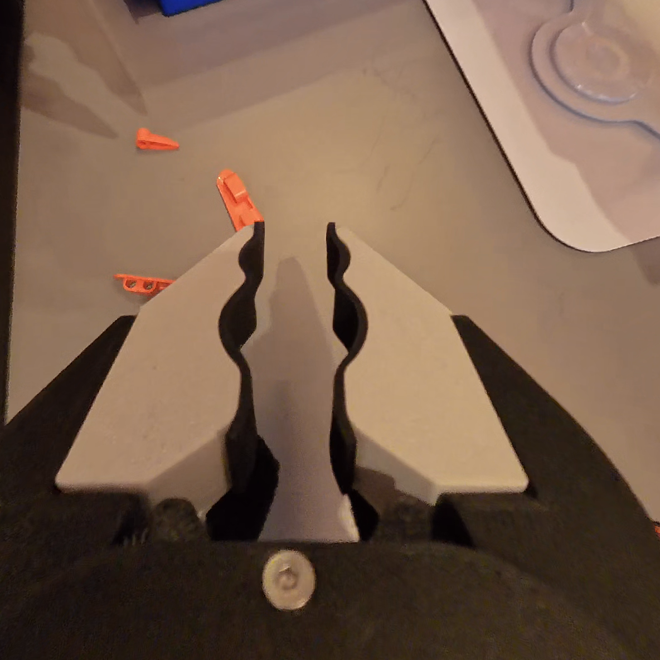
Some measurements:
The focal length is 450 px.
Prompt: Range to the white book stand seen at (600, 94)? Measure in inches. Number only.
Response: 10.4

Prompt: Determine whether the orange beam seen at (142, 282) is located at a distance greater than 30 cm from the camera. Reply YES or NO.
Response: NO

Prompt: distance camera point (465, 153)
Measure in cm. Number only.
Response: 25.6

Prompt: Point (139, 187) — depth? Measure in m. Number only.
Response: 0.222

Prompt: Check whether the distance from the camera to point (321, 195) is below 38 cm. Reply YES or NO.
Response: YES

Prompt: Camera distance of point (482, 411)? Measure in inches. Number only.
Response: 3.1

